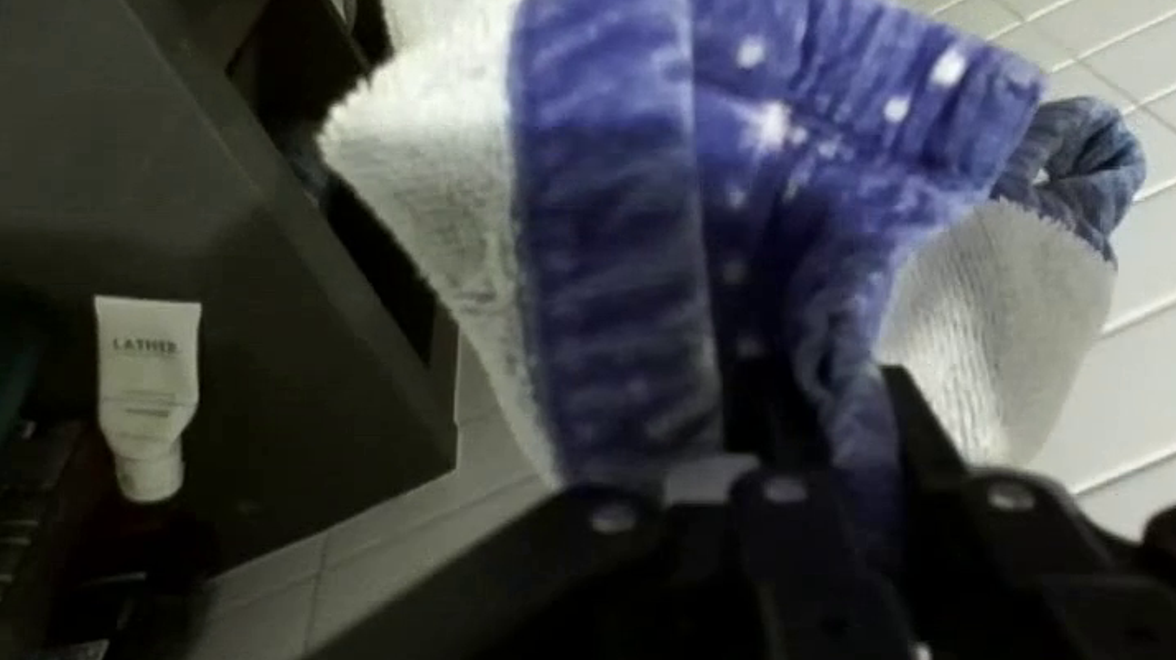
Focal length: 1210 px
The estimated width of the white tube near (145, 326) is 4.4 centimeters.
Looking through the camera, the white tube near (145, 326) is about 55.2 centimeters away.
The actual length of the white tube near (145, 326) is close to 9.7 centimeters.
